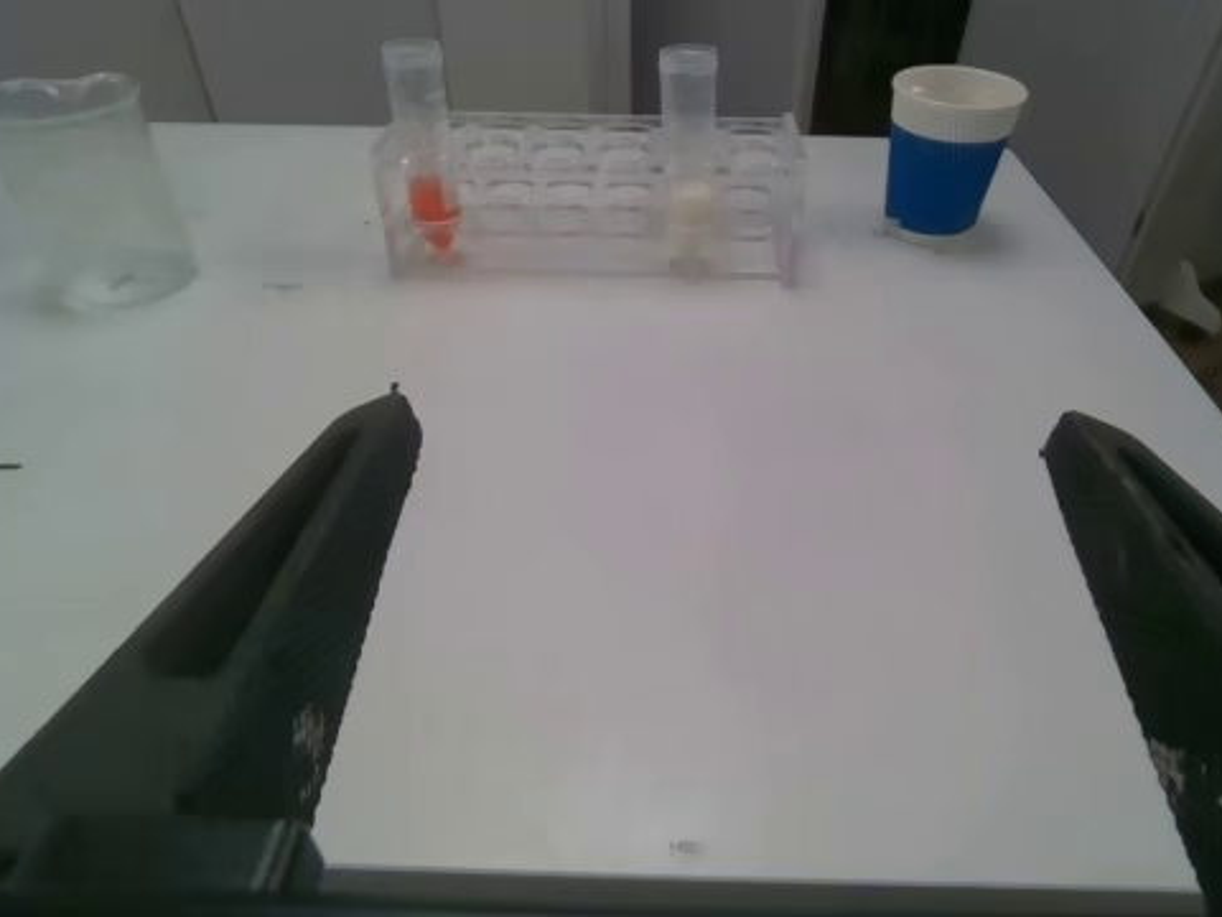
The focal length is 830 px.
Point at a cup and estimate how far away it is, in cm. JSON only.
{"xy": [955, 103], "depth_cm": 50.3}
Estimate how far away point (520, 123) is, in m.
0.498
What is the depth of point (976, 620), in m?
0.307
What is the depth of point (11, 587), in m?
0.314
